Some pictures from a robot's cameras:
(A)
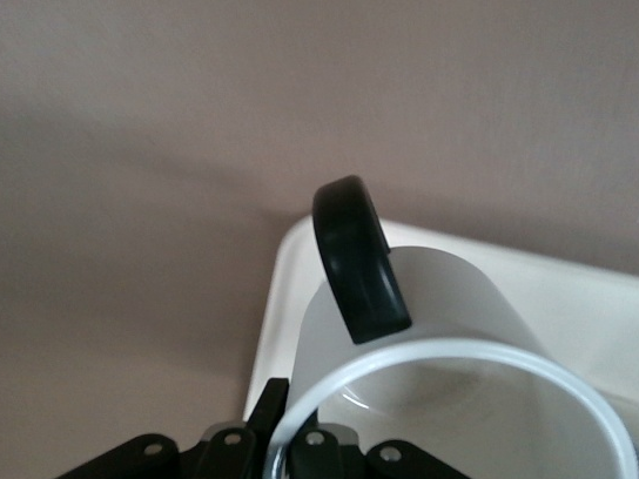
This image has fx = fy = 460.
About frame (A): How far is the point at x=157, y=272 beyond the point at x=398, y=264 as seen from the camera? ~11.9 cm
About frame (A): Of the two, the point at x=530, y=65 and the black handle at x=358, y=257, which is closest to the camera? the black handle at x=358, y=257
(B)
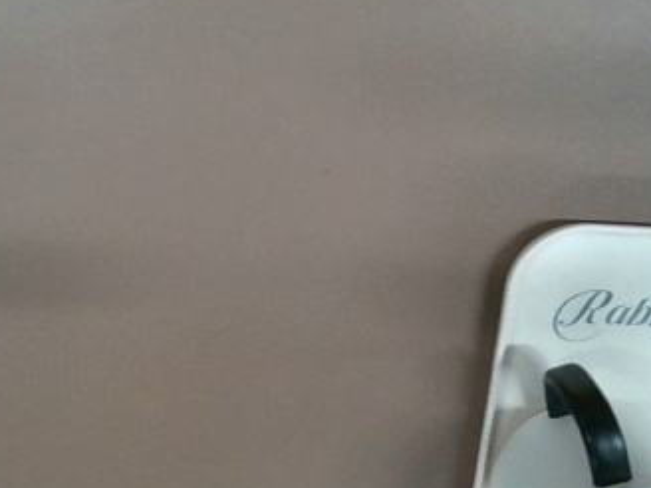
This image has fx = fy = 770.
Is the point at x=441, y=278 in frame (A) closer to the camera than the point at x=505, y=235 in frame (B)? yes
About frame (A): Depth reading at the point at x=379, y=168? ~26.9 cm
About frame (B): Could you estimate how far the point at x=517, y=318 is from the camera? ~37.9 cm
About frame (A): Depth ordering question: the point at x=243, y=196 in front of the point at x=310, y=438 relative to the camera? no
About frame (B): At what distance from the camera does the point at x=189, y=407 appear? ~38.8 cm
